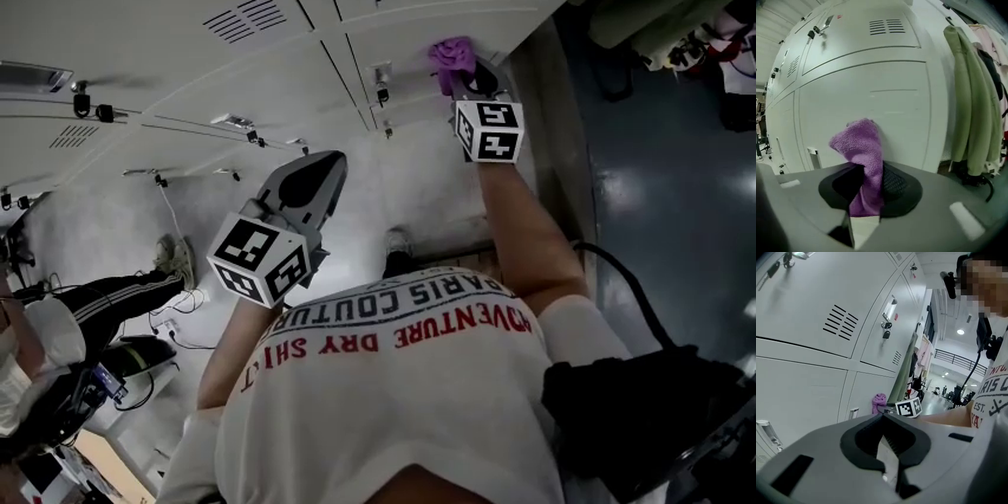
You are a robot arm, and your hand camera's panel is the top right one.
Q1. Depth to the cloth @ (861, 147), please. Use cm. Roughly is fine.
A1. ~8 cm

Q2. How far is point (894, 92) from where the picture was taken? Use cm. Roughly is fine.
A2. ~10 cm

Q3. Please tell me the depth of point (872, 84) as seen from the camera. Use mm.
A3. ~95 mm

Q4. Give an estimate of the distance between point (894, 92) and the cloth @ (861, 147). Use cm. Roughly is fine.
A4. ~8 cm

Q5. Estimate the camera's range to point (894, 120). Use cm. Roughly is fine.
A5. ~10 cm

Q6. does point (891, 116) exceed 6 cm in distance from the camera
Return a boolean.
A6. True

